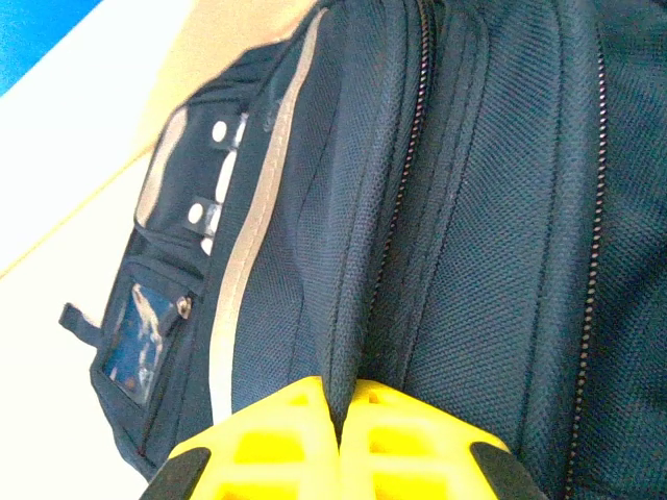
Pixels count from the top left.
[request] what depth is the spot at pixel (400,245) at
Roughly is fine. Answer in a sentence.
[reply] The distance from the camera to the spot at pixel (400,245) is 0.09 meters.
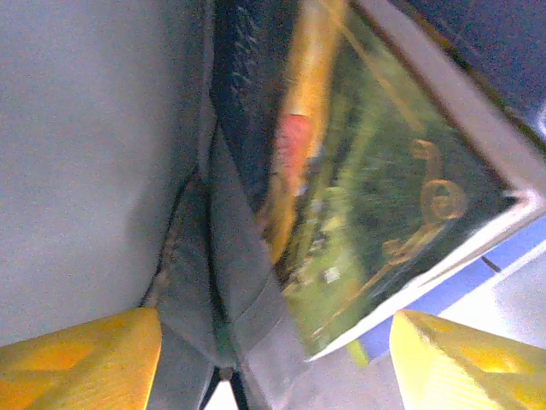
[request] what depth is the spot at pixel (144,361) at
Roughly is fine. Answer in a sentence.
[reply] The distance from the camera to the spot at pixel (144,361) is 0.08 meters.
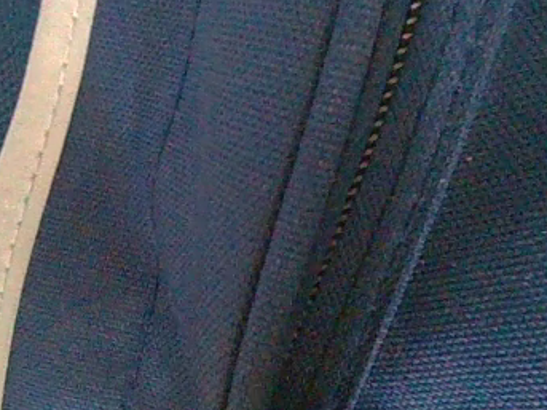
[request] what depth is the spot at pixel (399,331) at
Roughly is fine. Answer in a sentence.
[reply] The distance from the camera to the spot at pixel (399,331) is 0.09 meters.
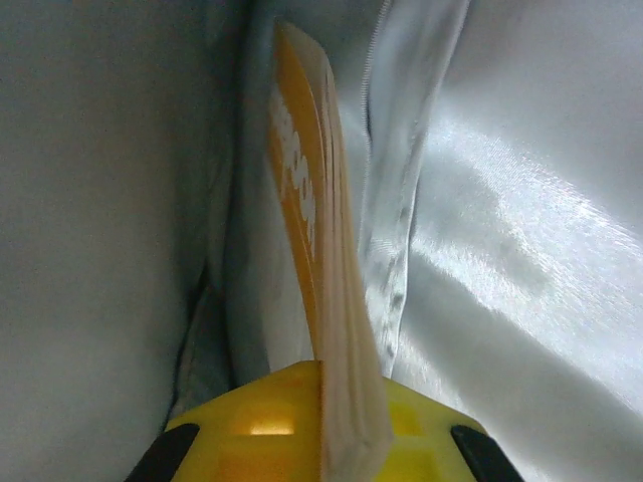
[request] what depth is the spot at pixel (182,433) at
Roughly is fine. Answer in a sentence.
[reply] The distance from the camera to the spot at pixel (182,433) is 0.06 meters.
